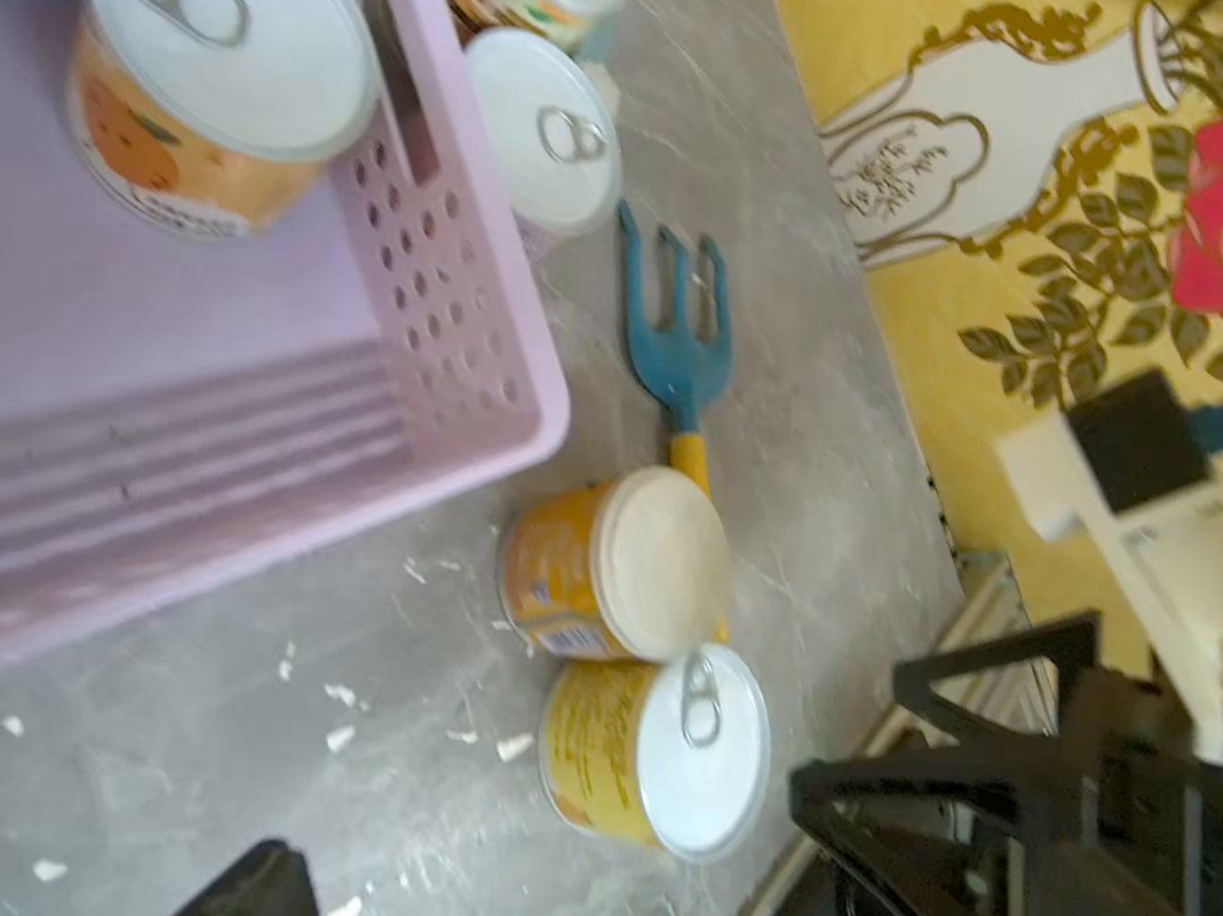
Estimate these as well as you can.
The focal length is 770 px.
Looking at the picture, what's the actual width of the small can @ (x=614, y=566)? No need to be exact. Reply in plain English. Around 62 millimeters, I'd say.
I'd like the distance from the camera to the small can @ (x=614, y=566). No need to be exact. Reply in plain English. About 269 millimeters.
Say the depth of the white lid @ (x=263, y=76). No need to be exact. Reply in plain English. Its depth is about 224 millimeters.
